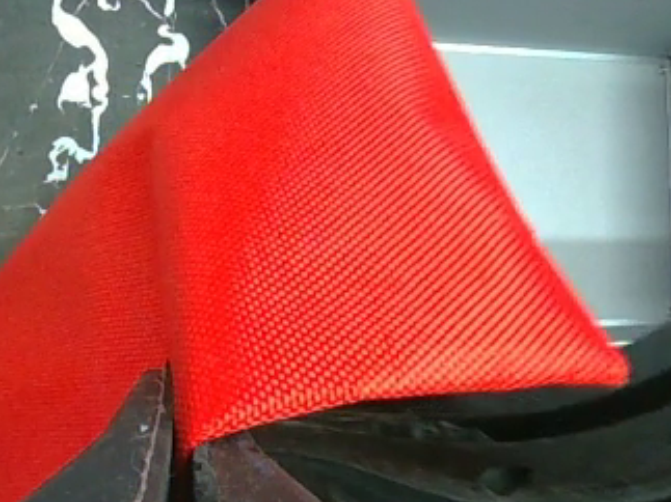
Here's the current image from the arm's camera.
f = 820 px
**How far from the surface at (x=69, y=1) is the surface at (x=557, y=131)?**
0.263 m.

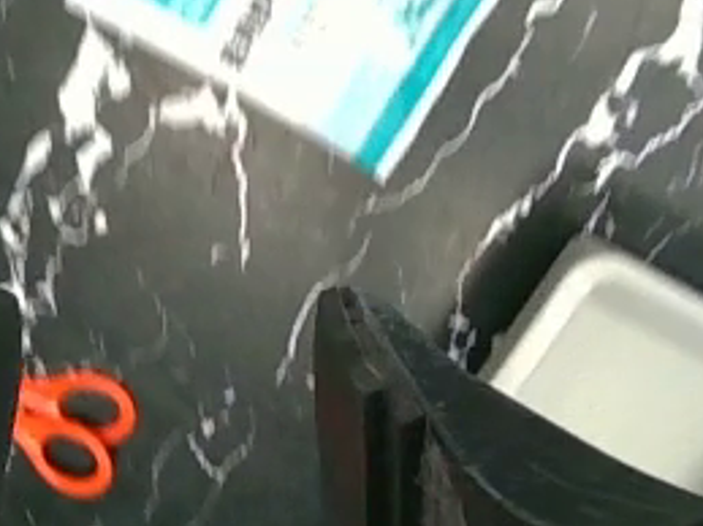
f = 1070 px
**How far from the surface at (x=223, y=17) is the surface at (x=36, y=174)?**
0.073 m.

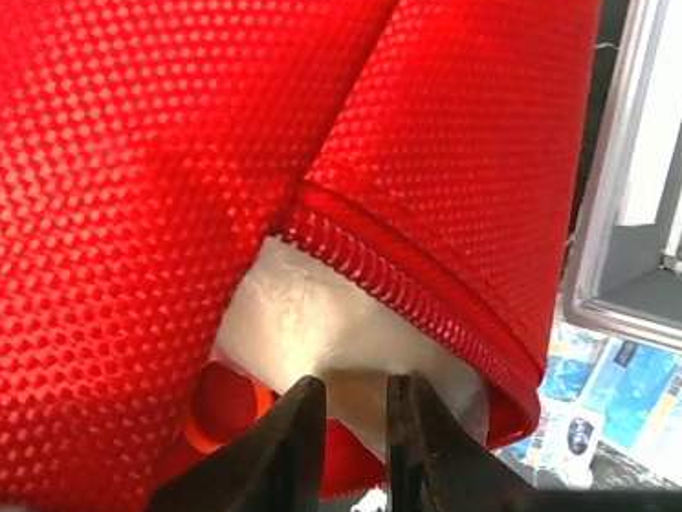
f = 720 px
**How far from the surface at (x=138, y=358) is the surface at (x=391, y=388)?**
0.061 m.

